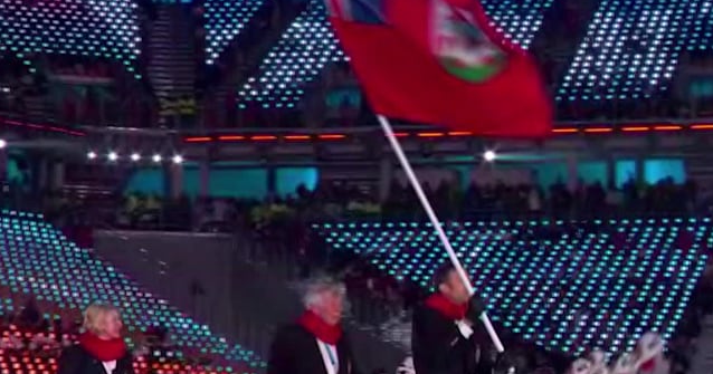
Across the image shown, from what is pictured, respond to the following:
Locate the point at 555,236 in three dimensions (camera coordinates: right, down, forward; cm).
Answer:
(401, 99, 4218)

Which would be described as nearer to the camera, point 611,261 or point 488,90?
point 488,90

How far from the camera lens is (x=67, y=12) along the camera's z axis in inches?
2081

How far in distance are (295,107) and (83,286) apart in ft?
37.9

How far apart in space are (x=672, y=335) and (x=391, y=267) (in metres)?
6.82

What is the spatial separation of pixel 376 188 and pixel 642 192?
9.35 m

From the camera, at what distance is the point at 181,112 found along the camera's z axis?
163 feet

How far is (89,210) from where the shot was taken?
43.8 metres

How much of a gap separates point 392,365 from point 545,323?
307 cm

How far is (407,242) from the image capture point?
141 ft

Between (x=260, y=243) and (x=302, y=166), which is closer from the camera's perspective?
(x=260, y=243)

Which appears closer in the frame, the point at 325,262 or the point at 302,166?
the point at 325,262

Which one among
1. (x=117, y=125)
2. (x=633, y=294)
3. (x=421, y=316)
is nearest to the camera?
(x=421, y=316)

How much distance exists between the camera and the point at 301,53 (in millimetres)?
52430

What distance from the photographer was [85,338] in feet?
41.2

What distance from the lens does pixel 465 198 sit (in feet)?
144

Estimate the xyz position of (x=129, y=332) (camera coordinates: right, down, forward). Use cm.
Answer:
(-403, 257, 3735)

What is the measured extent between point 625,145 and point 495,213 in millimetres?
5459

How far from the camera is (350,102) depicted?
50.4 m

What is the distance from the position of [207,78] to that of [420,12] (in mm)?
36854

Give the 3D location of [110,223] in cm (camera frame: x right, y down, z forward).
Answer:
(-507, 76, 4345)

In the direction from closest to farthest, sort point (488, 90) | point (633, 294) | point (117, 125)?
point (488, 90) → point (633, 294) → point (117, 125)

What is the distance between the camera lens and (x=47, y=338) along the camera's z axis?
119ft
